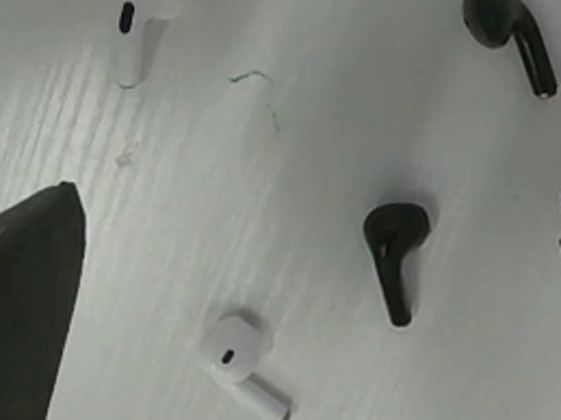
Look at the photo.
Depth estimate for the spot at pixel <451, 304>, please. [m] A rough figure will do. 0.22
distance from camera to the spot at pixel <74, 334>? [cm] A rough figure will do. 23
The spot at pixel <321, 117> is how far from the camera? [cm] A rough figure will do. 21
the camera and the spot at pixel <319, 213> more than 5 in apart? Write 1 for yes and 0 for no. 1
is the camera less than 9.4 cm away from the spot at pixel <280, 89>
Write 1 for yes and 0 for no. 0
